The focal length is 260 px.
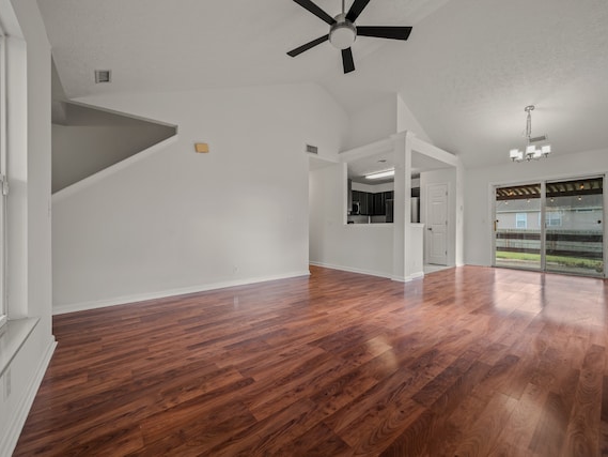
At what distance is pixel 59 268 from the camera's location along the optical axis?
2971 millimetres

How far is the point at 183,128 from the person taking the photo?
385 cm

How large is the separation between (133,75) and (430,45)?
4.30 m

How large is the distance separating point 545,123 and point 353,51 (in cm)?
384

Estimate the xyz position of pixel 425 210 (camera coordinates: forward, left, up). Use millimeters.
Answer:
(7060, -3295, 494)

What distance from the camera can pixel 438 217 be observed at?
6.84 m

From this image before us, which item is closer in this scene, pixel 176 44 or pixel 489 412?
pixel 489 412

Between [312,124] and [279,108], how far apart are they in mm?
846

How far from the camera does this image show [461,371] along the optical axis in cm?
181

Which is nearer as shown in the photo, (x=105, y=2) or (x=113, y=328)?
(x=105, y=2)

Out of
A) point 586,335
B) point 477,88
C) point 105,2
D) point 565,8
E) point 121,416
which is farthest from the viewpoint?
point 477,88

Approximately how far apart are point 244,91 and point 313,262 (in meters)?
4.10

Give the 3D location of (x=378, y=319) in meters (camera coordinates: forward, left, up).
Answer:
(2.81, -0.80, -0.98)

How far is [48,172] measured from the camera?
207cm

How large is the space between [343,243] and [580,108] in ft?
15.4

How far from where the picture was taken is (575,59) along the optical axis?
3.69 meters

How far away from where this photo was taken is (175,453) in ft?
3.70

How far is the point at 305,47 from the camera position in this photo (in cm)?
304

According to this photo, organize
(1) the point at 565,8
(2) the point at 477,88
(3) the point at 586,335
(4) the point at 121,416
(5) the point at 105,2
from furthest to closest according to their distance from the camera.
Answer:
(2) the point at 477,88 > (1) the point at 565,8 > (3) the point at 586,335 > (5) the point at 105,2 > (4) the point at 121,416

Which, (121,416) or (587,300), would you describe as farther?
(587,300)

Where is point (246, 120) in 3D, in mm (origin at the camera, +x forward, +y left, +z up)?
(4477, 1003, 1870)

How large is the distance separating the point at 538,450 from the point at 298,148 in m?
4.95

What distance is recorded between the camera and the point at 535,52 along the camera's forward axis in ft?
12.2
